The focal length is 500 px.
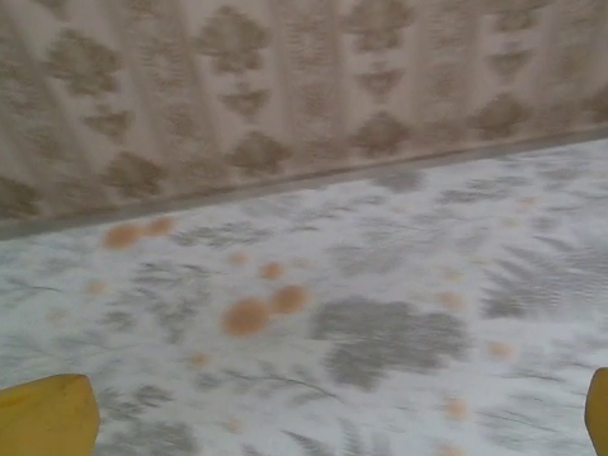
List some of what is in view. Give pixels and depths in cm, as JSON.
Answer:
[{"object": "back wall", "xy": [301, 46], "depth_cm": 47.9}]

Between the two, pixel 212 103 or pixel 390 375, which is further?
pixel 212 103

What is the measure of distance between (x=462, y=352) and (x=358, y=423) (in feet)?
0.33

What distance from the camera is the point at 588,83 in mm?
542

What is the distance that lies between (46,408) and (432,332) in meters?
0.36

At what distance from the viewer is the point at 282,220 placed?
52.1 cm

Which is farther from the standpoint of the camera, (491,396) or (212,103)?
(212,103)

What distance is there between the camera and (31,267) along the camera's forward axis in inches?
20.38

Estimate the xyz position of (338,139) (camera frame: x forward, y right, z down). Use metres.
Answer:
(0.562, 0.039, -0.102)

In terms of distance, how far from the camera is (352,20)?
467 mm

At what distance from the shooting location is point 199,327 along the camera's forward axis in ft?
1.45

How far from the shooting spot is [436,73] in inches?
20.26

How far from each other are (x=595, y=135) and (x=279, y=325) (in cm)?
43.6

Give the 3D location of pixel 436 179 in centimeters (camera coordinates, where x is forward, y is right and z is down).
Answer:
(53.6, 14.5, -5.3)

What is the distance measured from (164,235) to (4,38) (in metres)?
0.23

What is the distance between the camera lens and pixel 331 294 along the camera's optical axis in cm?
44.9

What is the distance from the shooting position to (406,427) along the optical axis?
35.9cm

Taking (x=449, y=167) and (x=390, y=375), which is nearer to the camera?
(x=390, y=375)
